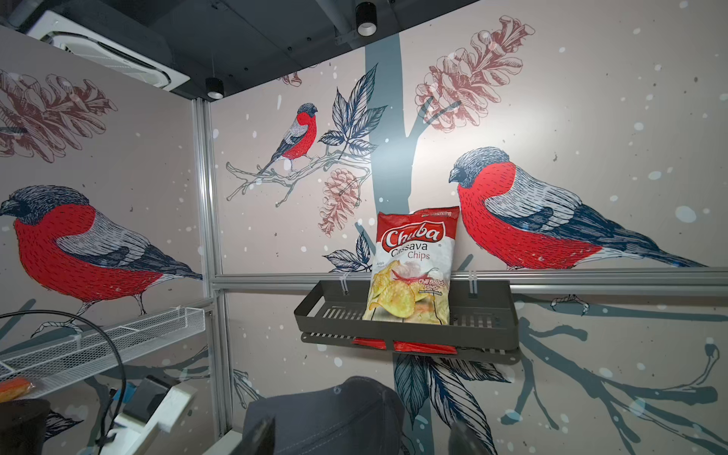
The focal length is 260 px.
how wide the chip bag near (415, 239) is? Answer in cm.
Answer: It's about 15.9 centimeters across.
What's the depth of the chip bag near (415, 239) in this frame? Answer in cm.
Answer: Around 51.3 centimeters.
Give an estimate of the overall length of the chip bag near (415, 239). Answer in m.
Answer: It comes to about 0.227 meters.
